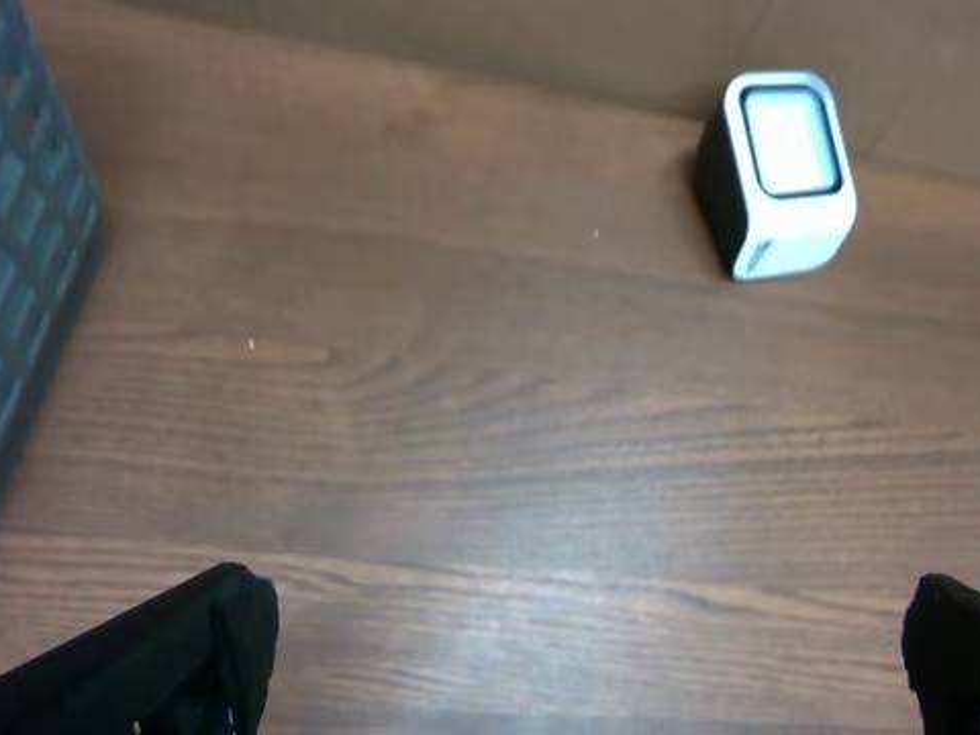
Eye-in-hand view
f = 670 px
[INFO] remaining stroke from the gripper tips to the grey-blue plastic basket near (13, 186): 214 mm
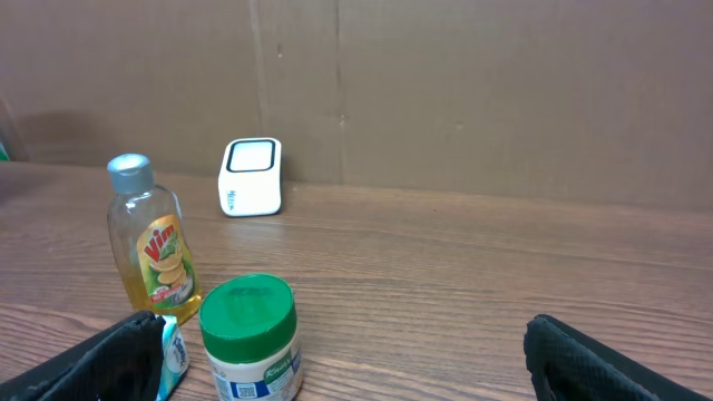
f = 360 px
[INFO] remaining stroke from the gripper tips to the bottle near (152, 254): 188 mm
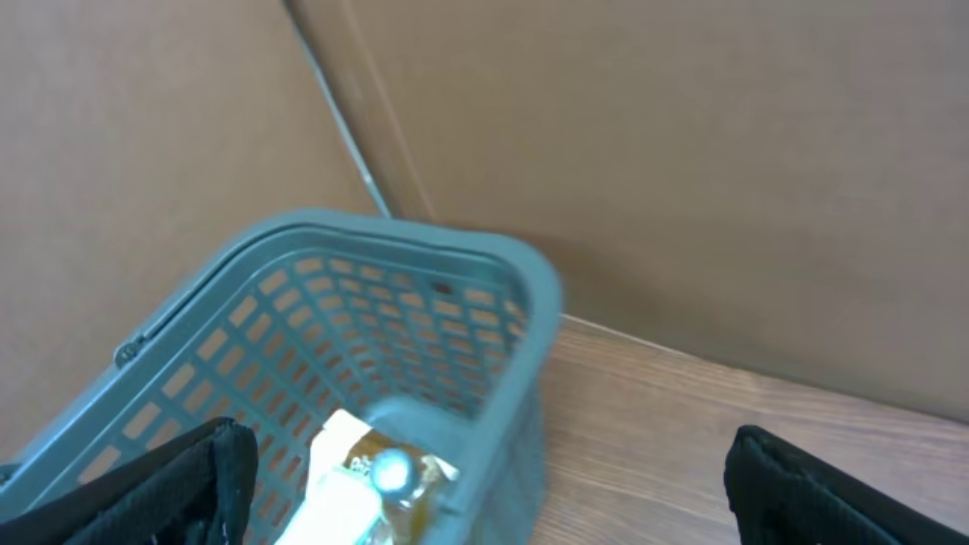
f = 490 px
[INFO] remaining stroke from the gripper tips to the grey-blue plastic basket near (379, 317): 325 mm
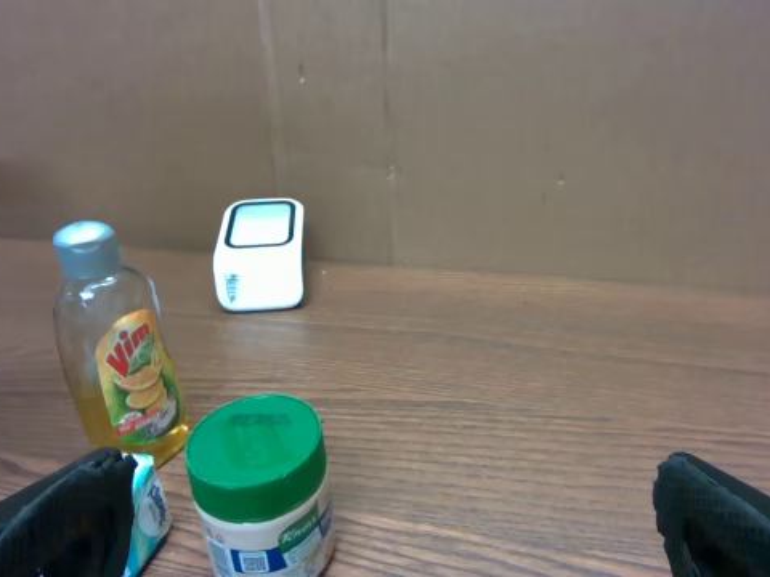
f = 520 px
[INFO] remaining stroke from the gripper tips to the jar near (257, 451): 119 mm
